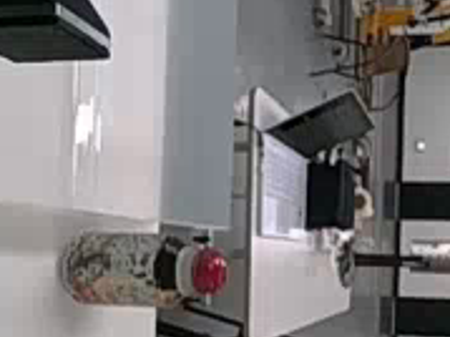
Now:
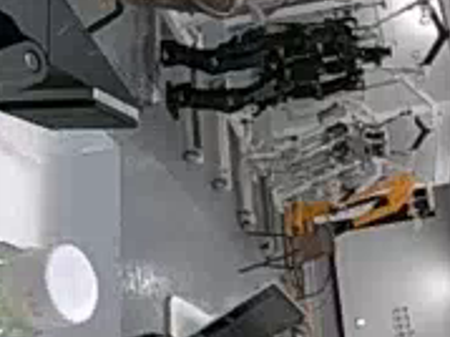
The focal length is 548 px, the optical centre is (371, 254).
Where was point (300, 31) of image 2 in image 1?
out of view
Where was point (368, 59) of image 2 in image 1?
out of view
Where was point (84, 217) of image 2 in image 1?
[207, 3]
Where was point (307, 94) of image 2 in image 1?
out of view
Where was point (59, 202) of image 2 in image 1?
out of view
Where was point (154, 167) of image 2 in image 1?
out of view
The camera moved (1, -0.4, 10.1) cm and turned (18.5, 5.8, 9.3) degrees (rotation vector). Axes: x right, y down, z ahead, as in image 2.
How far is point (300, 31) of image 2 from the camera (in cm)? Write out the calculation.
In image 1: out of view, so can't triangulate
Depth ≈ 315.3 cm
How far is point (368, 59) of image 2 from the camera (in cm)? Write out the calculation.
In image 1: out of view, so can't triangulate
Depth ≈ 318.6 cm
